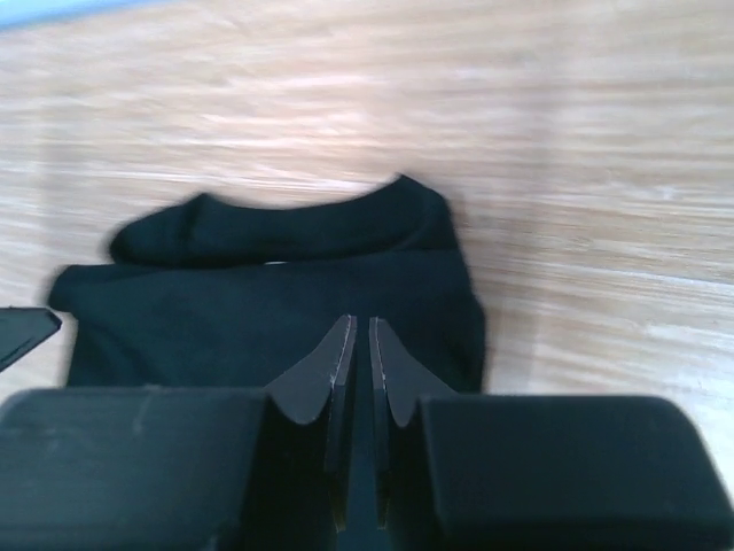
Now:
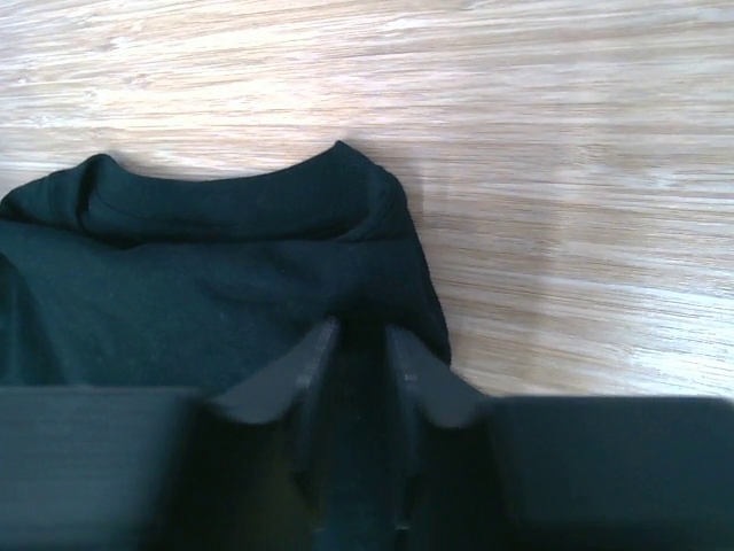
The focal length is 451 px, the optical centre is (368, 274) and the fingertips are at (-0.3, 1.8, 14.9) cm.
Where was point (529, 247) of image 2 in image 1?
[561, 243]
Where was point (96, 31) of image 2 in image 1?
[209, 69]
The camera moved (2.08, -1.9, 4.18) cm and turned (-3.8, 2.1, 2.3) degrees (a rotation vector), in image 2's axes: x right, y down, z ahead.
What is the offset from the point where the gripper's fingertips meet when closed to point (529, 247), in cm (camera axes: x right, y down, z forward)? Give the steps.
Match in image 1: (561, 243)
Lens distortion: small
Corrected for the turn = (561, 243) rotated by (3.8, -2.1, -2.3) degrees = (541, 206)
Parallax in y = 206 - 247 = -41 px
Pixels from centre = 206 - 274 = -68 px
Depth = (focal length × move down - pixels from centre × move ahead) / parallax = (451 × (-1.9) - (-68) × 4.18) / (-41) = (-856.9 - (-284.24)) / (-41) = -572.66 / (-41) = 14.0 cm
Right of the camera = (x - centre x) × depth / focal length = (529 - 368) × 14.0 / 451 = 5.0 cm
Down from the camera = (y - centre y) × depth / focal length = (247 - 274) × 14.0 / 451 = -0.8 cm
Offset = (right, down, depth) - fingertips = (5.0, -0.8, 14.0) - (-0.3, 1.8, 14.9) = (5.3, -2.6, -0.9) cm
If I closed now, would that point be between the fingertips? no
